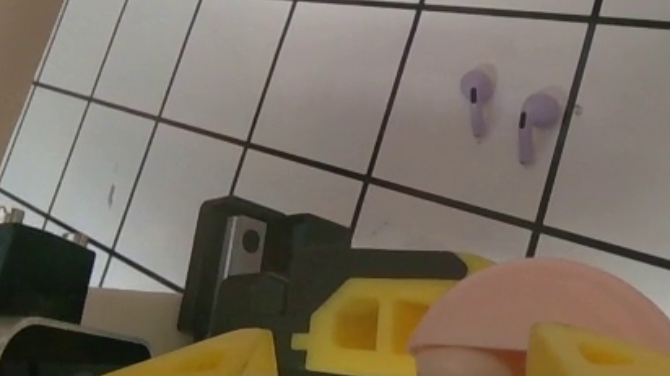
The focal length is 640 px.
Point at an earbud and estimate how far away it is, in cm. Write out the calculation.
Position in the image: (540, 111)
Edges: (519, 146), (551, 96)
Apparent size = √((551 − 519)² + (146 − 96)²) = 59 px
Physical size ≈ 2.7 cm
Depth = focal length × physical size / apparent size = 640 × 2.7 / 59 = 29.3 cm
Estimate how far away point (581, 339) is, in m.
0.083
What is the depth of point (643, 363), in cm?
7.6
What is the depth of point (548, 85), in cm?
30.4
